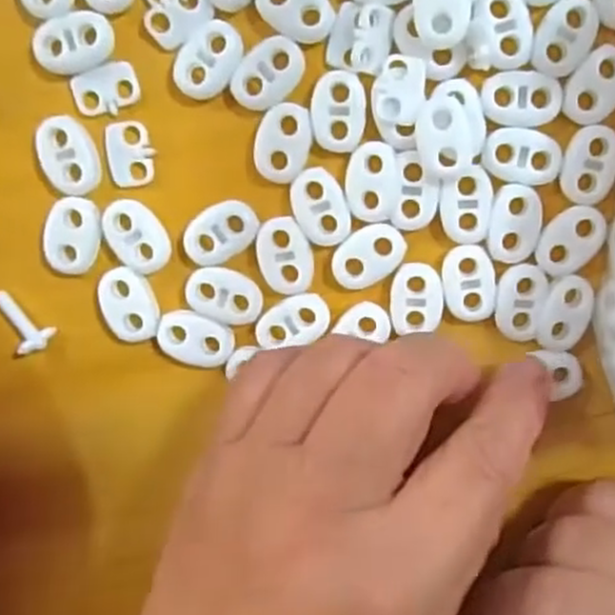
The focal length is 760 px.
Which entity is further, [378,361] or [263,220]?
[263,220]

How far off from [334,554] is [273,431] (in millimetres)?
33

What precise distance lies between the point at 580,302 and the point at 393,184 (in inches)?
2.43

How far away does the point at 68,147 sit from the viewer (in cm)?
22.0

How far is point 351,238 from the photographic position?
0.216 meters

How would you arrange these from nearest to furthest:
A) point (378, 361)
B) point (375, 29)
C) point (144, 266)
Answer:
point (378, 361)
point (375, 29)
point (144, 266)

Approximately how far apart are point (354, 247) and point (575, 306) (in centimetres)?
6.6

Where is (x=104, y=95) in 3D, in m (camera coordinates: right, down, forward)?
(-0.056, -0.060, 0.219)

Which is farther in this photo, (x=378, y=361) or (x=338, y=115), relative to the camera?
(x=338, y=115)

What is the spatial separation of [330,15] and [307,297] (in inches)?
3.12

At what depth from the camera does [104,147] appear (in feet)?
0.728

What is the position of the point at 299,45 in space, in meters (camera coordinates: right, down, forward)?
(-0.001, -0.073, 0.208)

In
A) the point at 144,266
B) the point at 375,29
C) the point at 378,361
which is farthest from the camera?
the point at 144,266

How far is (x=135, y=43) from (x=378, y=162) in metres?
0.076

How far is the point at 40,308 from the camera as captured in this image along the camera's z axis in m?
0.236

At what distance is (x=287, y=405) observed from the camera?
18.6cm

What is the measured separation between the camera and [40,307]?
23.6cm

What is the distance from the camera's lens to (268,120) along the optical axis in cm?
21.2

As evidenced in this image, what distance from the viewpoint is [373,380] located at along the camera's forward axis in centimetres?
17.5

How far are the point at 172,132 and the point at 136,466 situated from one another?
105mm

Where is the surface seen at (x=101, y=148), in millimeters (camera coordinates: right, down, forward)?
(-57, -46, 222)

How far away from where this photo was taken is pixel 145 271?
225 millimetres
